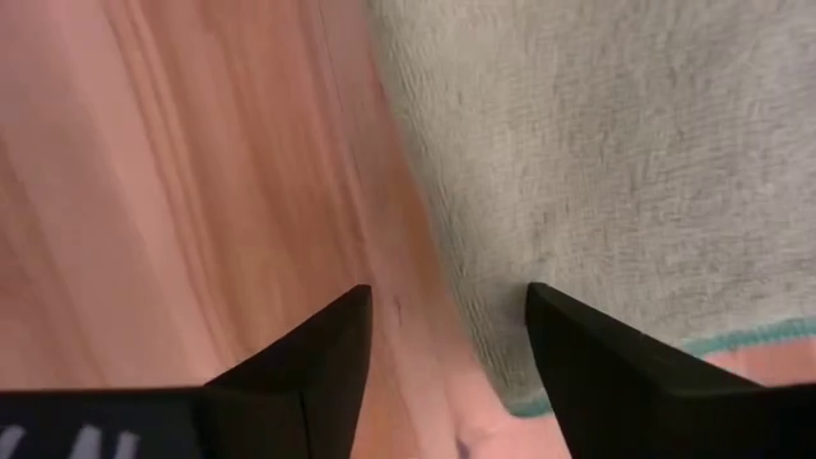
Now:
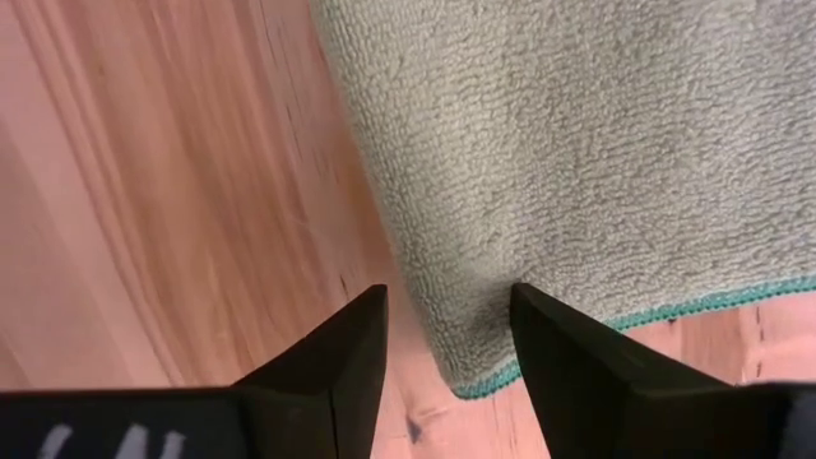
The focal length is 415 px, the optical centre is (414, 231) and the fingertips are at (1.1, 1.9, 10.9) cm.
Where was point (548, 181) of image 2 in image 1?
[603, 204]
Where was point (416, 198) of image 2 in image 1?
[462, 217]
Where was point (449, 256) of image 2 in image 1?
[495, 273]
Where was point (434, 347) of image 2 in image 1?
[484, 362]
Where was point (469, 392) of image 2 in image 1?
[525, 409]
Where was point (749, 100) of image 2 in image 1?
[815, 120]
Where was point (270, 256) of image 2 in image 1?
[329, 273]
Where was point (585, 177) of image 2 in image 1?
[642, 200]
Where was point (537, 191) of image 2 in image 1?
[591, 213]
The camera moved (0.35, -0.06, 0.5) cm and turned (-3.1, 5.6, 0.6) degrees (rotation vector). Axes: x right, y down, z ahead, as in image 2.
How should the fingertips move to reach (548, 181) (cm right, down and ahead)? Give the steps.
In image 1: (603, 204)
Lens distortion: small
With the camera's turn undone = (603, 204) rotated by (3.1, -5.6, -0.6) degrees = (556, 181)
Parallax in x = 556 − 548 = 8 px, too small to triangulate
Estimated depth ≈ 11.1 cm
Right of the camera = (x − centre x) × depth ÷ focal length = (548 − 414) × 11.1 ÷ 415 = 3.6 cm
Down from the camera = (y − centre y) × depth ÷ focal length = (181 − 231) × 11.1 ÷ 415 = -1.3 cm
From the fingertips = (right, down, depth) − fingertips = (3.6, -1.3, 11.1) − (1.1, 1.9, 10.9) = (2.5, -3.2, 0.2) cm
Would closing now pinch that exact spot? no
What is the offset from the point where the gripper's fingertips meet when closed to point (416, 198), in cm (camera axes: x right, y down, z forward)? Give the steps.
In image 1: (462, 217)
Lens distortion: small
With the camera's turn undone = (462, 217) rotated by (3.1, -5.6, -0.6) degrees = (421, 194)
Parallax in x = 421 − 416 = 5 px, too small to triangulate
Estimated depth ≈ 11.1 cm
Right of the camera = (x − centre x) × depth ÷ focal length = (416 − 414) × 11.1 ÷ 415 = 0.1 cm
Down from the camera = (y − centre y) × depth ÷ focal length = (198 − 231) × 11.1 ÷ 415 = -0.9 cm
From the fingertips = (right, down, depth) − fingertips = (0.1, -0.9, 11.1) − (1.1, 1.9, 10.9) = (-1.0, -2.8, 0.2) cm
Would closing now pinch that exact spot? no
